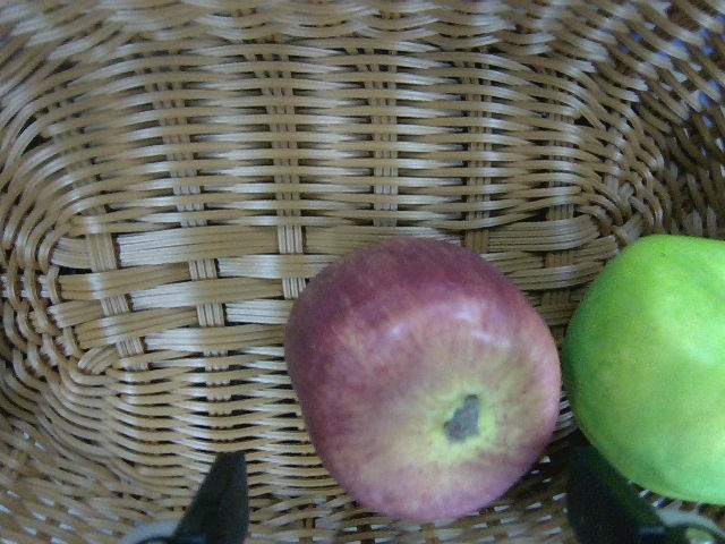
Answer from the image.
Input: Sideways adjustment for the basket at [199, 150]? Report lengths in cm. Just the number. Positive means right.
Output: -6.7
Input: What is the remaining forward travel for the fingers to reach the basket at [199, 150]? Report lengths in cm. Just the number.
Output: 2.6
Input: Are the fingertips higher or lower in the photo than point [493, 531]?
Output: higher
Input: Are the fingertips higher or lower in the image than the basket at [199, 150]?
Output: lower
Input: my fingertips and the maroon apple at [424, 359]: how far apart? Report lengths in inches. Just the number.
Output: 1.9
